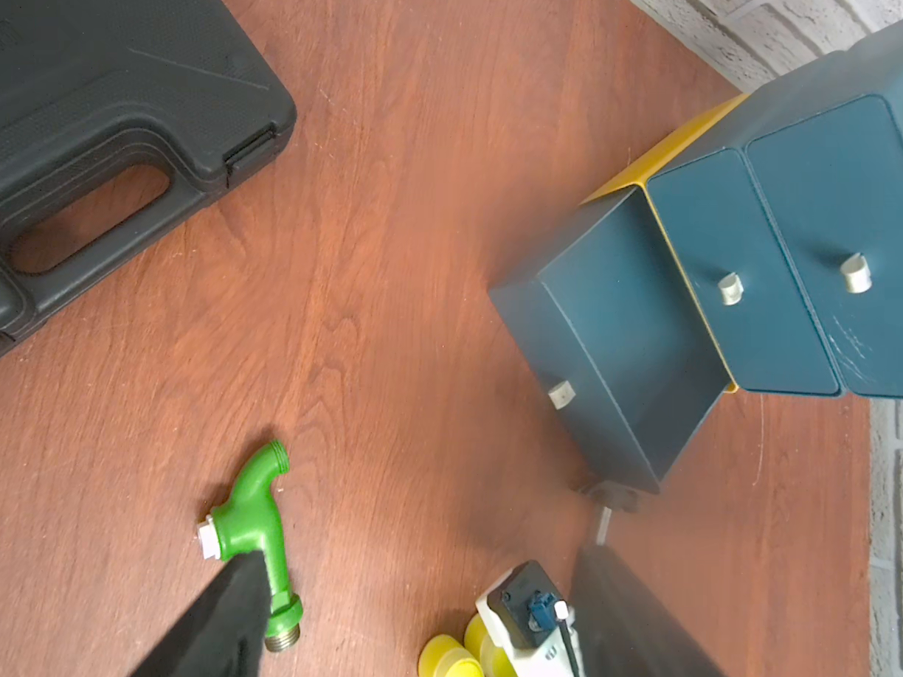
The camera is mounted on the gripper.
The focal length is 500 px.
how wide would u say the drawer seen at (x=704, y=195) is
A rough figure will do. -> 7 centimetres.
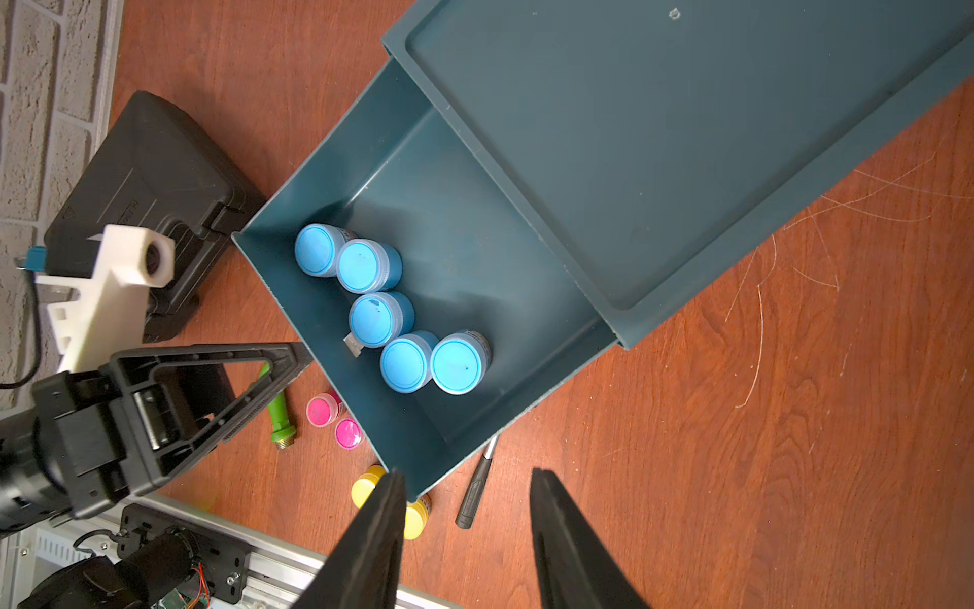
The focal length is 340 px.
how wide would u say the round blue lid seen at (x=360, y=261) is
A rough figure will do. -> 3 centimetres.
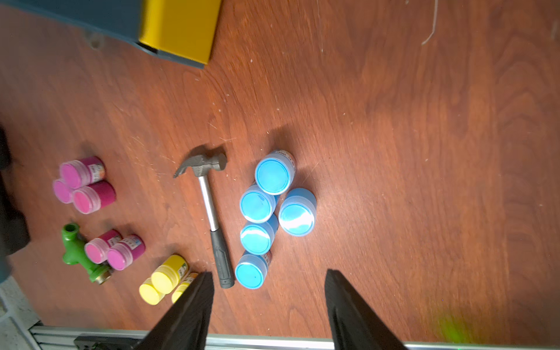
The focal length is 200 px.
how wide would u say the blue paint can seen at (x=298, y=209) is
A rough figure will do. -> 3 centimetres.
